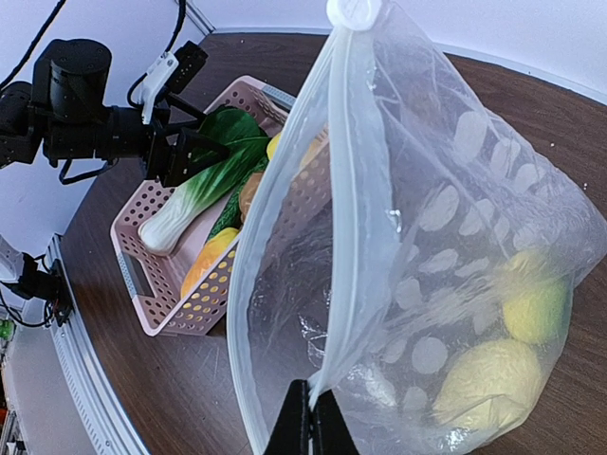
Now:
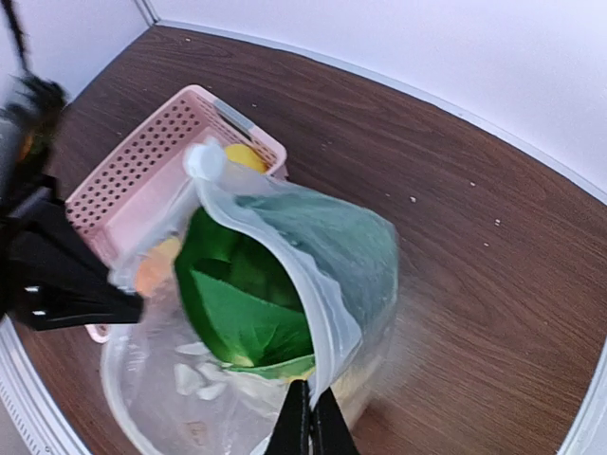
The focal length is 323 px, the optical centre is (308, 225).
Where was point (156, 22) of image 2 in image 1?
[211, 31]
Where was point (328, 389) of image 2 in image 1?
on the gripper
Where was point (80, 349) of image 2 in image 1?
[143, 346]
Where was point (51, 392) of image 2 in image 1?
[115, 389]
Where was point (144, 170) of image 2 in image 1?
hidden
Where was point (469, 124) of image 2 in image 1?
[539, 80]
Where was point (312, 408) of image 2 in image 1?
on the gripper
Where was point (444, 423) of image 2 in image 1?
[528, 430]
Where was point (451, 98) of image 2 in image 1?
[515, 55]
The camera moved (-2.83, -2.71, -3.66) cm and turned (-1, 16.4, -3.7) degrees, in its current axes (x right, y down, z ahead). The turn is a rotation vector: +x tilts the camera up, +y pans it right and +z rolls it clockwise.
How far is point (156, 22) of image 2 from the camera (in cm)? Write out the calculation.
In image 1: (211, 31)
Lens distortion: too large to triangulate
Depth by eye ≈ 67.6 cm
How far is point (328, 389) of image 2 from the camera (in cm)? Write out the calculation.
In image 1: it moves with the camera, so can't triangulate
Depth by eye ≈ 8.4 cm
